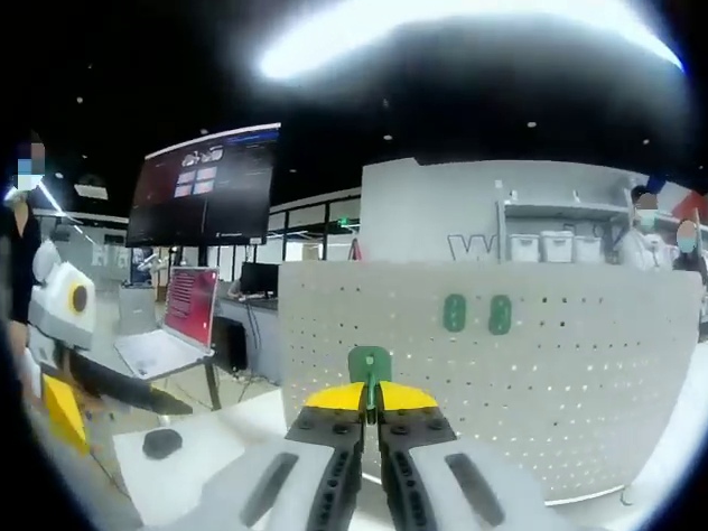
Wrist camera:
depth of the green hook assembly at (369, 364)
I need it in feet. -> 0.4 ft.
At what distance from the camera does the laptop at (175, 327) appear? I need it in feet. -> 2.0 ft.
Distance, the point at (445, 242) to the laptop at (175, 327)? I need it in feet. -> 8.7 ft.
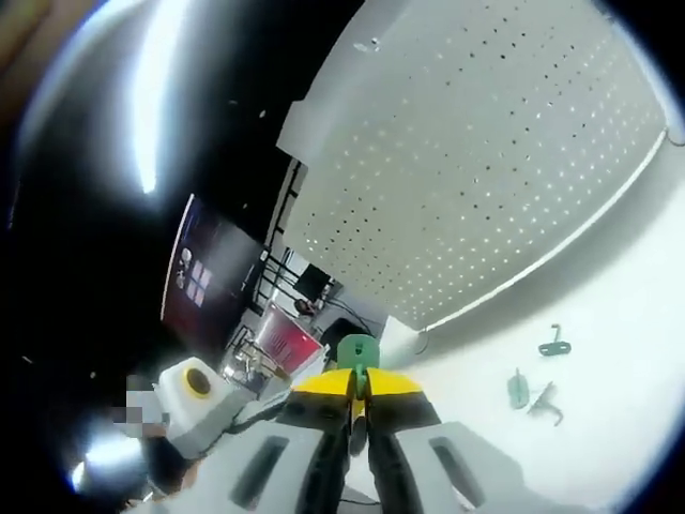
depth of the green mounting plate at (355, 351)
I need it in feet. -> 0.4 ft.
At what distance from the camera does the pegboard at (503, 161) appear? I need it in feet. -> 0.7 ft.
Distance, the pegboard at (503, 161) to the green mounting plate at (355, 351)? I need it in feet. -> 0.9 ft.
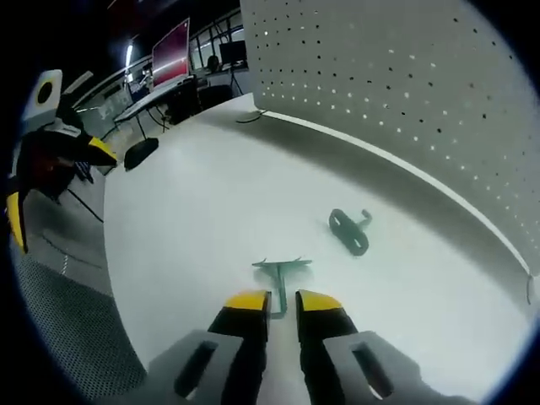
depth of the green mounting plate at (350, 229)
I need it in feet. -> 0.4 ft.
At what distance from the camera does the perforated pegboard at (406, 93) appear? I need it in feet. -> 0.5 ft.
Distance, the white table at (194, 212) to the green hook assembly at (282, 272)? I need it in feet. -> 0.4 ft.
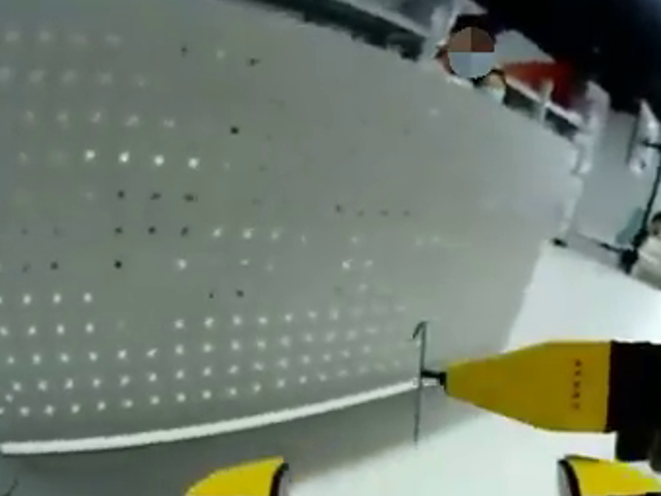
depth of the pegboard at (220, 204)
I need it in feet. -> 1.0 ft.
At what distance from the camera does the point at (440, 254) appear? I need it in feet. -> 1.5 ft.
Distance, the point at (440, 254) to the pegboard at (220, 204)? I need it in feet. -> 0.8 ft.
